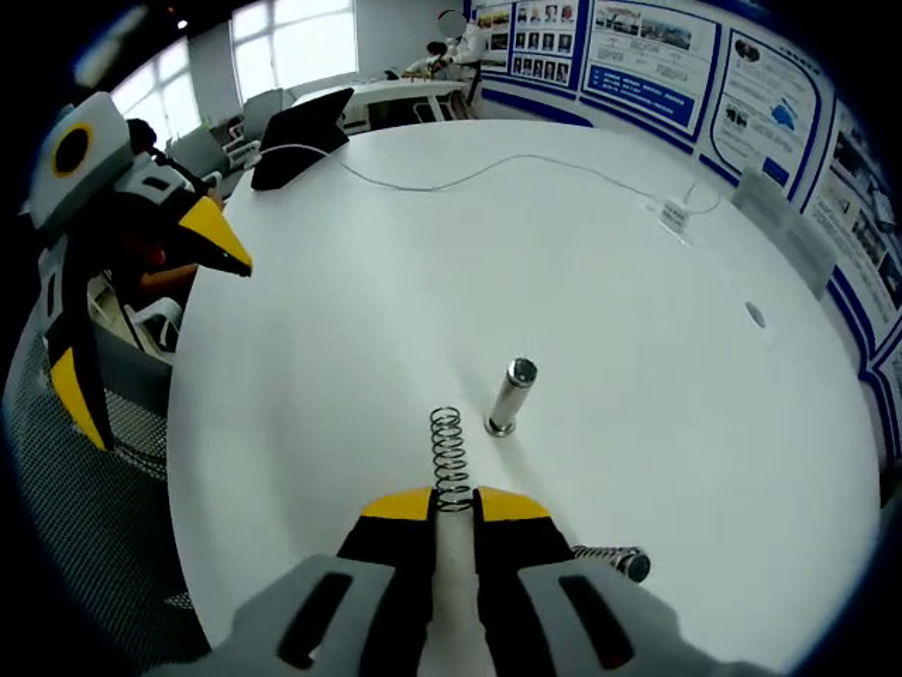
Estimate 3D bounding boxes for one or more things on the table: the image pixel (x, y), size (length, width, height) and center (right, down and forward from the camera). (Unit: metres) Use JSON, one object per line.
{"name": "silver metal cylinder", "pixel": [520, 375], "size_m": [0.012, 0.012, 0.058], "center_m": [0.025, 0.030, 0.131]}

